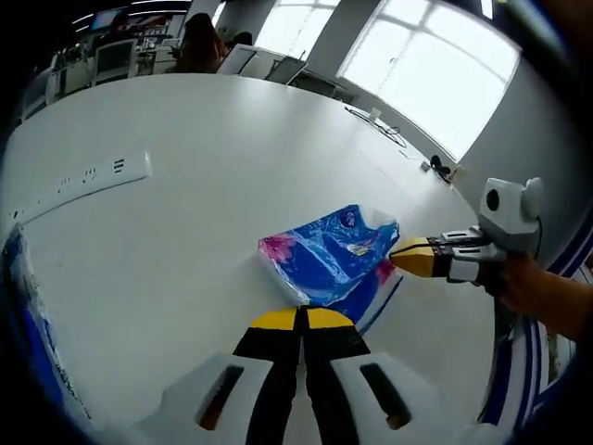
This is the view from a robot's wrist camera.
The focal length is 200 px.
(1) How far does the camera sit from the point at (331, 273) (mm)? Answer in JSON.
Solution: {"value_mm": 135}
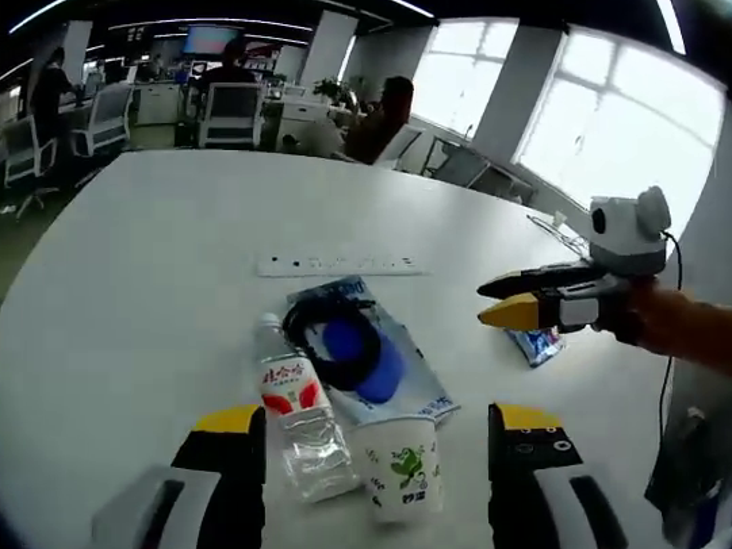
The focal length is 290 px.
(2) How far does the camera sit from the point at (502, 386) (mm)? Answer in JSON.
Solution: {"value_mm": 328}
